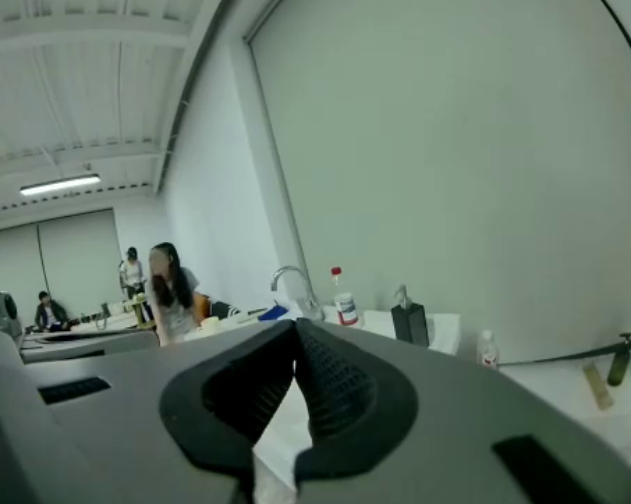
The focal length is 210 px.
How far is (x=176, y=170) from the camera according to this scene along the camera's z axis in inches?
92.86

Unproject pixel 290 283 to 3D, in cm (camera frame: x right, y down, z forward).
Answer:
(-13.2, 16.9, 113.2)

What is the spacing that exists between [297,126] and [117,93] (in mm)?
2081

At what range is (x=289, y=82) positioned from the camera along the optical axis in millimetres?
916

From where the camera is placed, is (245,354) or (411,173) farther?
(411,173)

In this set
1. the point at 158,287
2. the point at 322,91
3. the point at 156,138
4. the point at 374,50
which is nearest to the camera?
the point at 374,50

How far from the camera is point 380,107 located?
2.223 ft

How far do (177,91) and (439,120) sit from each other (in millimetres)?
2177

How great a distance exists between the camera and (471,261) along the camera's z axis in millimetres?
646

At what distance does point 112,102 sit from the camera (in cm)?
124.7

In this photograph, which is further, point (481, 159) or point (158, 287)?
point (158, 287)

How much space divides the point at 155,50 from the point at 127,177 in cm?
289.8

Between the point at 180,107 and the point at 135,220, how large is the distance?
2.84m

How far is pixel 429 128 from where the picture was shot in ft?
1.97

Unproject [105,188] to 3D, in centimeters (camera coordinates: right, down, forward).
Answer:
(-412.1, -107.8, 285.8)

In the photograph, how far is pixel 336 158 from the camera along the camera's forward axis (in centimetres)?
87.8

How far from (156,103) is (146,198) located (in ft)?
8.63

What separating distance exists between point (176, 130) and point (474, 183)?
3007mm

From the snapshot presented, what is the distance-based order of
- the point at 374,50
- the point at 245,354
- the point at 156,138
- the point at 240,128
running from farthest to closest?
the point at 156,138, the point at 240,128, the point at 374,50, the point at 245,354

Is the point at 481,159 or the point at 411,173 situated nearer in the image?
the point at 481,159

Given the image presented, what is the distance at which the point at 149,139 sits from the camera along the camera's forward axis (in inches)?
85.60

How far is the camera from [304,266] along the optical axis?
3.922 ft

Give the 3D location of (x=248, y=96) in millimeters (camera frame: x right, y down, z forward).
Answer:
(-396, -933, 1019)
